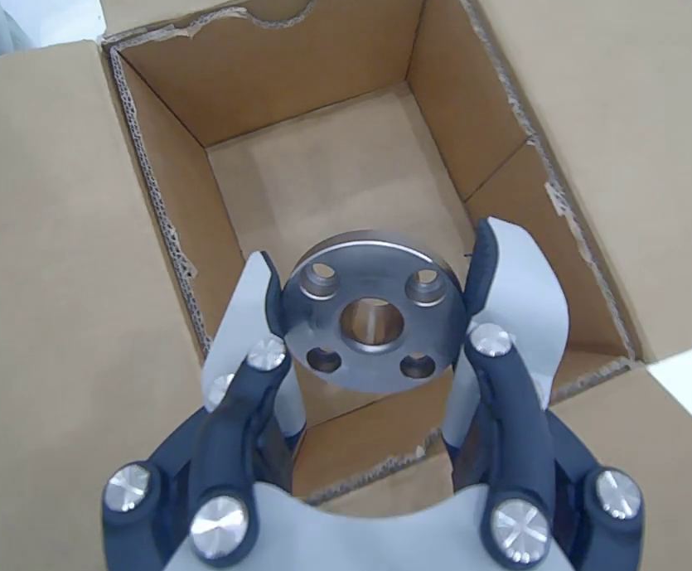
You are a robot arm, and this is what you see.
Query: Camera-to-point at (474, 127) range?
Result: about 11.6 in
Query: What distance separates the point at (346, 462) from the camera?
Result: about 9.9 in
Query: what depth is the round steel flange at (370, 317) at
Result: about 4.6 in
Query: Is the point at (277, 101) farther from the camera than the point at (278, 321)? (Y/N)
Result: Y
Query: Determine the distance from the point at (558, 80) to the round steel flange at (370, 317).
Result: about 8.1 in
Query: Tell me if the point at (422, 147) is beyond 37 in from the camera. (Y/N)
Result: N
